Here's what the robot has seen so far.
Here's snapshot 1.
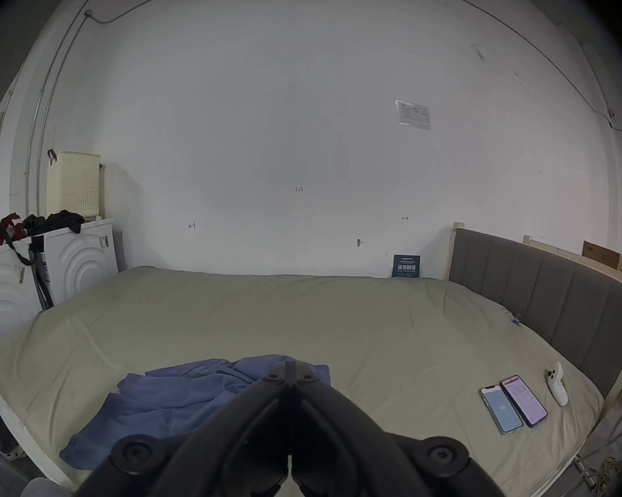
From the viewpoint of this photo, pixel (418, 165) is 113.5 cm away.
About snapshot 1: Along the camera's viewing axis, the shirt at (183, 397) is 31.1 cm out.
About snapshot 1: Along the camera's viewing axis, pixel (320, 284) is 101.2 cm out.
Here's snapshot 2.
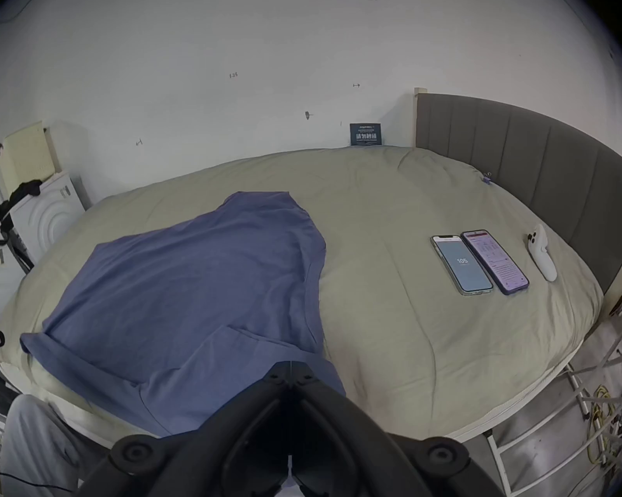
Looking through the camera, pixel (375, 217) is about 44.6 cm away.
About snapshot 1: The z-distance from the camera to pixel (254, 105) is 106.1 cm.
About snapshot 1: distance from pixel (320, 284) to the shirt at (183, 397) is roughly 76.8 cm
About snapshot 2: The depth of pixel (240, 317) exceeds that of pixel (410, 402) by 9.0 cm.
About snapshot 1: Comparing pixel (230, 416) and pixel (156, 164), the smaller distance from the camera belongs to pixel (230, 416).
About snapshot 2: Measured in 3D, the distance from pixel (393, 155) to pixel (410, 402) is 88.6 cm.
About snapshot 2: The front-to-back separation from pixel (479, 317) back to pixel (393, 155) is 59.2 cm.
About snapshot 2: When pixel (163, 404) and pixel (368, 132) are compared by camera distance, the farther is pixel (368, 132).
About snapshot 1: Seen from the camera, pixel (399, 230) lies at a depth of 120.0 cm.
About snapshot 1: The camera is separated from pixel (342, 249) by 121.2 cm.
